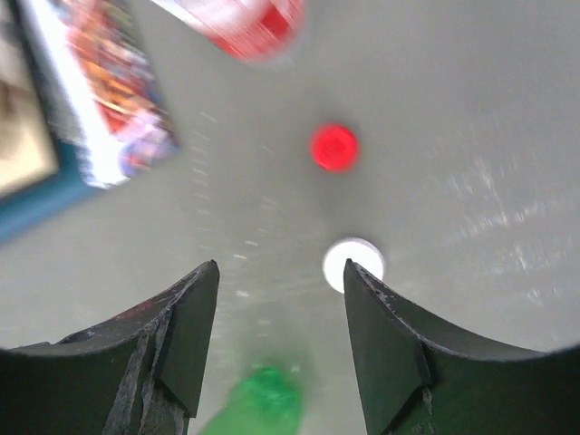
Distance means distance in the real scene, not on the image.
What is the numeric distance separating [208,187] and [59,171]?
14.4cm

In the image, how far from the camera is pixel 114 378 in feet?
0.19

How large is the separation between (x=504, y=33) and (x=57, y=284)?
438mm

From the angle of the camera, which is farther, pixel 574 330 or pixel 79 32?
pixel 79 32

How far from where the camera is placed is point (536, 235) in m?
0.23

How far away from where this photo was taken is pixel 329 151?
249 mm

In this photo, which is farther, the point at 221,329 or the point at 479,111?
the point at 221,329

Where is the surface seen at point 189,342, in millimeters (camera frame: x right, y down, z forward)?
(-29, 36, 103)

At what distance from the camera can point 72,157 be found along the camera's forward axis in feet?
1.06

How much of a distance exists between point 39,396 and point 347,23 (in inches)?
10.39

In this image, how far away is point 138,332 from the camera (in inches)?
2.99

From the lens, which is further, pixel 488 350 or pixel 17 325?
pixel 17 325

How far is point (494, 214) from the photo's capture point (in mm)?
232

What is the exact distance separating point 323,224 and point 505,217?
12.2 cm

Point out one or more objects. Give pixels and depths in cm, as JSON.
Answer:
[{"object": "green bottle", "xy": [258, 403], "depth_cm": 24.8}, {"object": "red cap", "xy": [333, 147], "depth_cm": 24.7}, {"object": "white cap", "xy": [345, 251], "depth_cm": 25.7}]

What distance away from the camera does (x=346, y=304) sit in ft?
0.47

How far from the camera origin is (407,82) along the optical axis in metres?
0.24

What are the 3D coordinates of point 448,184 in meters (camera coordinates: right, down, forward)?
(0.106, -0.024, 0.238)
